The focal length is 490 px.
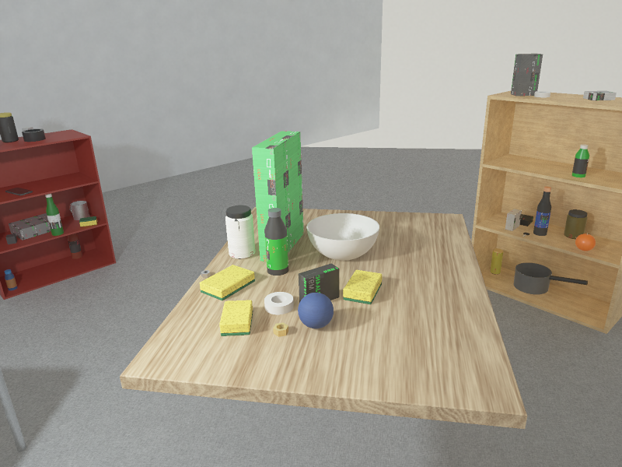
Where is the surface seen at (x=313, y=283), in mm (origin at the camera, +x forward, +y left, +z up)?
(1010, -6, -103)

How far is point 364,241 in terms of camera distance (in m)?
1.168

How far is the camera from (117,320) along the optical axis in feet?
7.729

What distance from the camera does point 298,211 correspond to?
4.367 ft

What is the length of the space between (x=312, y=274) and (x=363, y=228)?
33.3cm

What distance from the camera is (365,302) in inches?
40.72

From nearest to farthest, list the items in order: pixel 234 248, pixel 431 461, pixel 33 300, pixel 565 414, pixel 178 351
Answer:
pixel 178 351 < pixel 234 248 < pixel 431 461 < pixel 565 414 < pixel 33 300

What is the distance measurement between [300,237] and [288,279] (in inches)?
9.47

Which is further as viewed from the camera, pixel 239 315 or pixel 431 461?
pixel 431 461

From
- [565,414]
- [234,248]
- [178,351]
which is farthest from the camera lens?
[565,414]

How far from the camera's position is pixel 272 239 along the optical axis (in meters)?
1.128

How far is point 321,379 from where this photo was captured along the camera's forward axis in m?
0.819

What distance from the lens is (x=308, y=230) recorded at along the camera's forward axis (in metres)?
1.213

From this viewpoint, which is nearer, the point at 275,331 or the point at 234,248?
the point at 275,331

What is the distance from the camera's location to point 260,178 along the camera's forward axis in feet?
3.772

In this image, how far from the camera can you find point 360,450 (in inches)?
62.99

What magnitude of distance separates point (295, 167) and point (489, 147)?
1427 mm

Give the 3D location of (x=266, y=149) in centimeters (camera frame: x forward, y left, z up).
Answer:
(111.7, 10.2, 19.2)

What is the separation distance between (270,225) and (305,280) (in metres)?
0.191

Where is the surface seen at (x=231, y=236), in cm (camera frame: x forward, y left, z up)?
(122.5, 19.9, -0.7)

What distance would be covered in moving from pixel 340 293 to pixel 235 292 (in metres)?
0.231

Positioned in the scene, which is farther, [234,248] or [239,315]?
[234,248]

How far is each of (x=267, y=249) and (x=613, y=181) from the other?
1651mm
